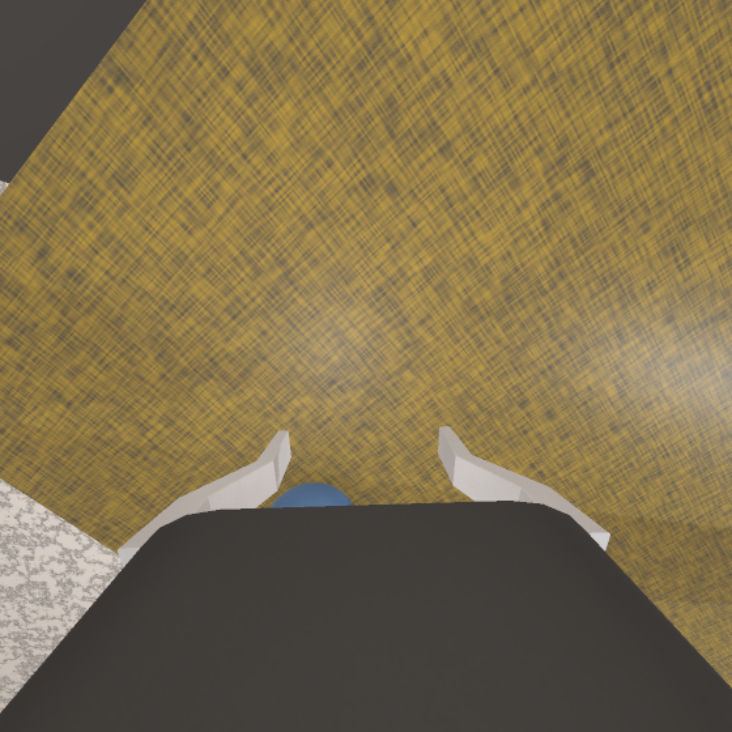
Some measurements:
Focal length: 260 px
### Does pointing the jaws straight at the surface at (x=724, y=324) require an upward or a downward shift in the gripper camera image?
up

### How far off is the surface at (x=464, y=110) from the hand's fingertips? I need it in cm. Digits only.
17.1

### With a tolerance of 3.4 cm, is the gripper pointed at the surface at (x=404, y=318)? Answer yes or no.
no

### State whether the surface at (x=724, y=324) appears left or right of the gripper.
right

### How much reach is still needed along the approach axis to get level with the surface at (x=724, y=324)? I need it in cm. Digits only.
4.4

